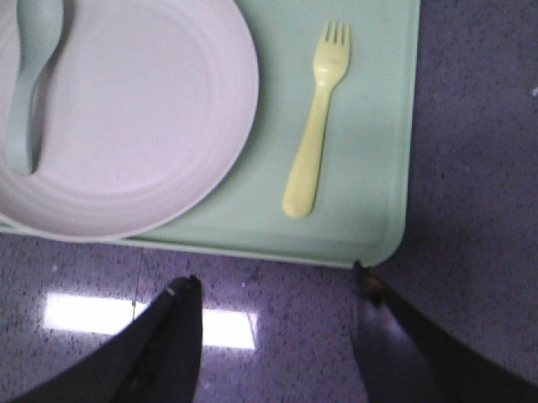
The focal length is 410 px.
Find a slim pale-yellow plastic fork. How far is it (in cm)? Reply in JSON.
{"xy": [331, 58], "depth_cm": 31.2}
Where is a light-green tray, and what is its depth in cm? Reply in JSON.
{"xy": [356, 222], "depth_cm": 30.1}
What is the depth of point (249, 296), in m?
0.30
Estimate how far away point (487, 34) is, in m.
0.32
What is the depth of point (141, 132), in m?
0.31
